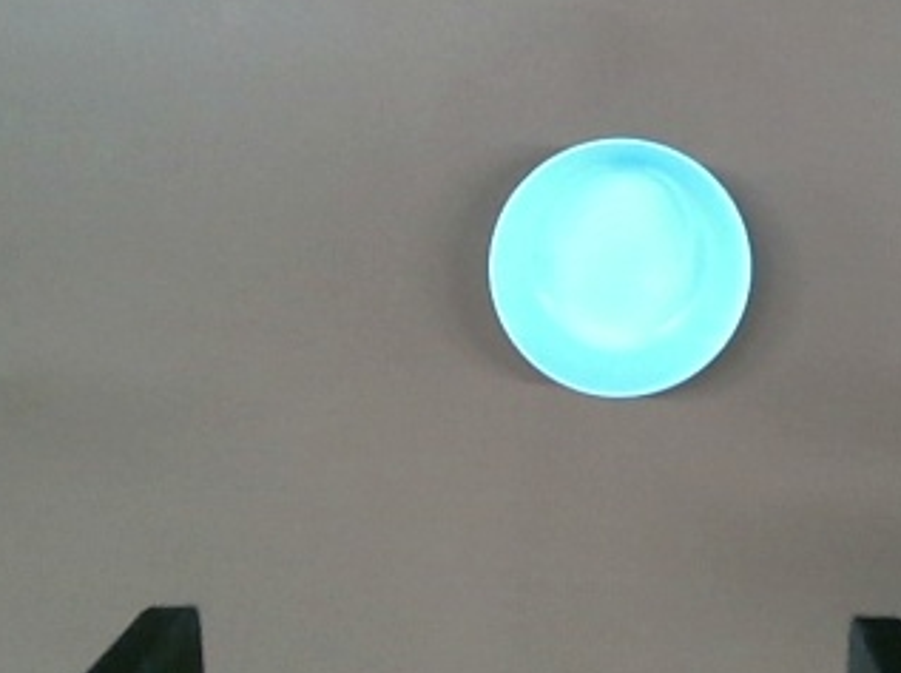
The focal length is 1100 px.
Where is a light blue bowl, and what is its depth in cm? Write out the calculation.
Position in the image: (621, 248)
Opposite edges: (490, 268), (748, 268)
Size in the image = 748 - 490 = 258 px
Real size ≈ 12.1 cm
Distance = focal length × real size / size in the image = 1100 × 12.1 / 258 = 51.6 cm
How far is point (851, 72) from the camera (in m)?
0.533
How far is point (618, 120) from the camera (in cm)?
53.9
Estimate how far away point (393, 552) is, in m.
0.565
